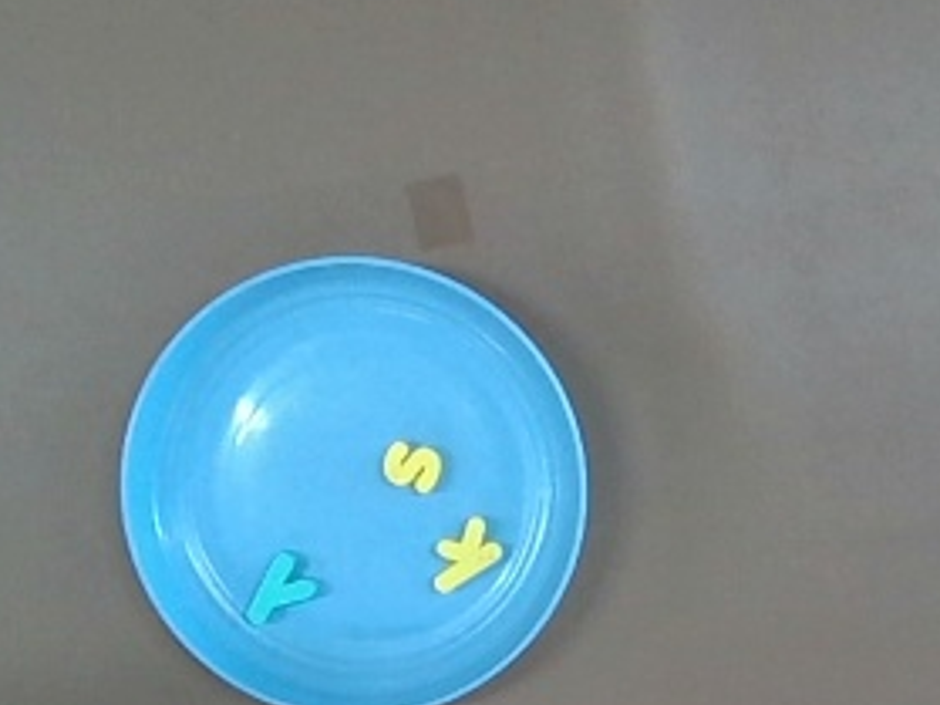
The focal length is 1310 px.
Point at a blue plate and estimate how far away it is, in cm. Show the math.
Position in the image: (298, 399)
Endpoints: (122, 487), (584, 487)
Span in pixels = 584 - 122 = 462 px
True span: about 19.6 cm
Distance = focal length * true span / span in pixels = 1310 * 19.6 / 462 = 55.6 cm
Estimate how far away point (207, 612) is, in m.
0.569
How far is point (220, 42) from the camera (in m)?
0.561
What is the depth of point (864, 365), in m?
0.579
